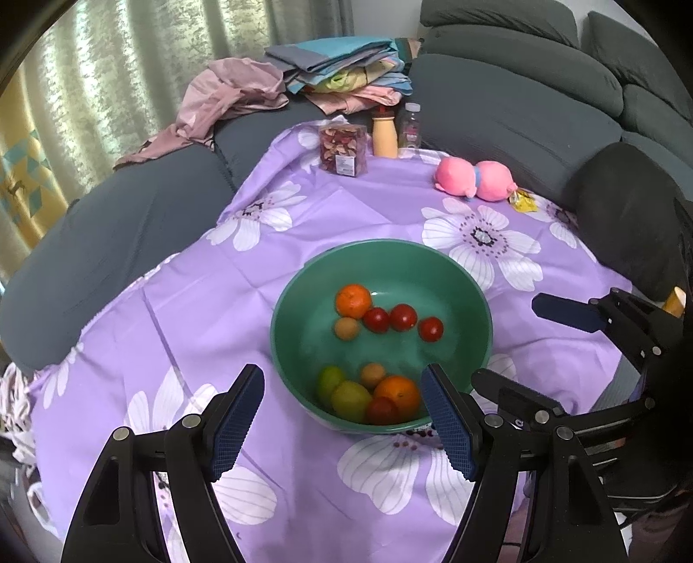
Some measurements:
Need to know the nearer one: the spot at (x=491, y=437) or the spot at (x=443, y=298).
The spot at (x=491, y=437)
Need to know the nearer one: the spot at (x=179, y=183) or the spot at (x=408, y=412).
The spot at (x=408, y=412)
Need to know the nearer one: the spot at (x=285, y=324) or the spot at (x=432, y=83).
The spot at (x=285, y=324)
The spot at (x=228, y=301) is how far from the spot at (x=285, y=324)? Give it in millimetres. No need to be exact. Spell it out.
One hundred forty-five millimetres
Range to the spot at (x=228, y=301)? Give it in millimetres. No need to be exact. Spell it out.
Three hundred fifty-six millimetres
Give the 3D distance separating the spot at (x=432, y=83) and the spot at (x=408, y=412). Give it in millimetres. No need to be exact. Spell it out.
Seven hundred ninety-three millimetres
